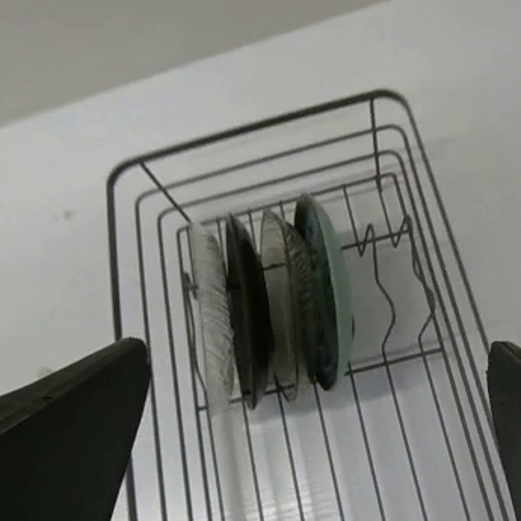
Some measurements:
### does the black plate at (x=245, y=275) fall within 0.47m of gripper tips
yes

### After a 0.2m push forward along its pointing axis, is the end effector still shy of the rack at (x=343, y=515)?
no

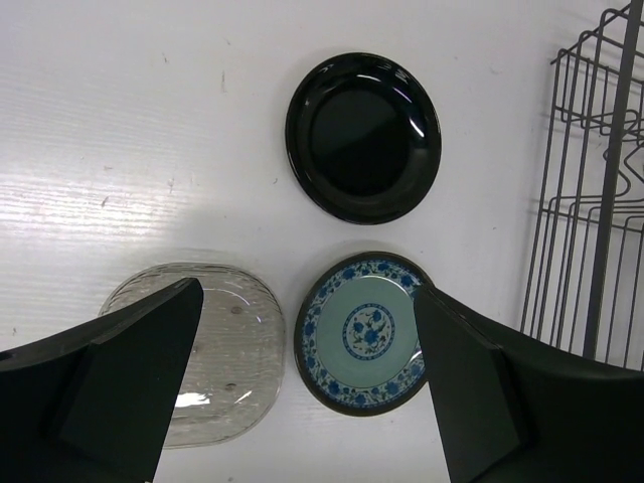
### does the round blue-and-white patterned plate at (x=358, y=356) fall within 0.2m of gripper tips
no

